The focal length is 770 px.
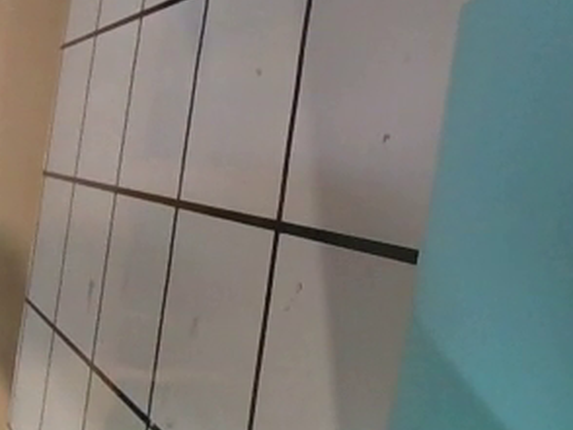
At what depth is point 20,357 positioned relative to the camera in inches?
24.64

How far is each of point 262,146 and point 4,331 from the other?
1.643 ft

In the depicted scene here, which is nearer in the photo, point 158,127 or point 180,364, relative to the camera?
point 180,364

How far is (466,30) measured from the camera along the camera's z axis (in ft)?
0.621

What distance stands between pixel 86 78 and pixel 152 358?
250 millimetres

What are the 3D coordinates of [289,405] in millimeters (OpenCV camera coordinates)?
(1, 61, 248)

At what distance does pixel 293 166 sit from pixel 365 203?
0.048 m

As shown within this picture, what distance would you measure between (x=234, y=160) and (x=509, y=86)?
15.4cm

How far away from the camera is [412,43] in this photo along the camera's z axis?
8.27 inches

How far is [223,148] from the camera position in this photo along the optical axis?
1.045 feet

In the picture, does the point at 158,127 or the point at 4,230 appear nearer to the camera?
the point at 158,127

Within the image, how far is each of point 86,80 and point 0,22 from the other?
7.67 inches

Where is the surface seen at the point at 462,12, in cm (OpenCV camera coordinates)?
(4.5, -5.2, 19.1)

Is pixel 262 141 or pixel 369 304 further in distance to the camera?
pixel 262 141

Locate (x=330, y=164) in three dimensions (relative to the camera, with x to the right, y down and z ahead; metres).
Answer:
(0.014, -0.016, 0.242)

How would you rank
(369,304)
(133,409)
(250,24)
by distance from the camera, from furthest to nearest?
(133,409) → (250,24) → (369,304)

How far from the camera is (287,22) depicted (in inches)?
10.98

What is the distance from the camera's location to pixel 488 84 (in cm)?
17.9

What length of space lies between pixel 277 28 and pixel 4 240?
0.488 metres

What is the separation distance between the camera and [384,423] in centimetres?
20.3

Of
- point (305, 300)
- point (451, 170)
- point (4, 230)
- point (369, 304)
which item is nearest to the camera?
point (451, 170)

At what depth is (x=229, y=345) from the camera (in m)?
0.293

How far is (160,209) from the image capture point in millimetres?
377
